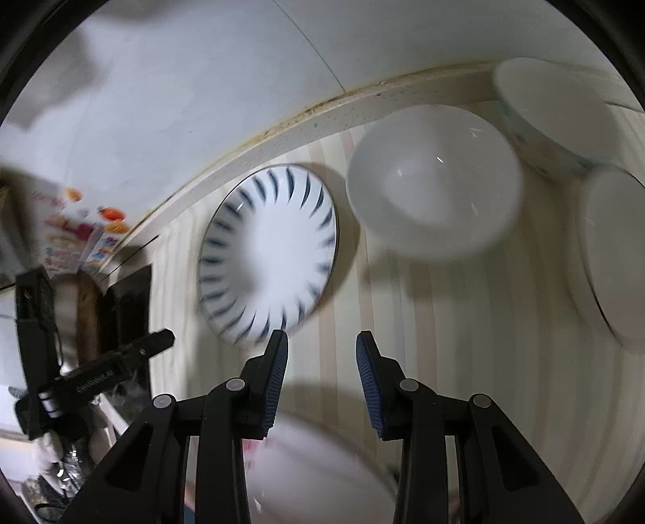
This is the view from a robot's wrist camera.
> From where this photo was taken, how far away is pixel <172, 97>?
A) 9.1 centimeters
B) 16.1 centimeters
B
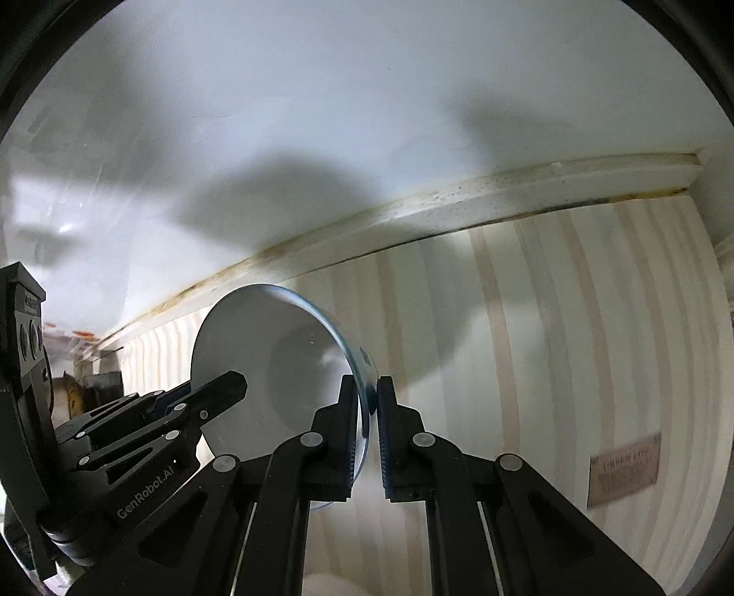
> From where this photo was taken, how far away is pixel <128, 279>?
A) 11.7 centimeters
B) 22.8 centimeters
B
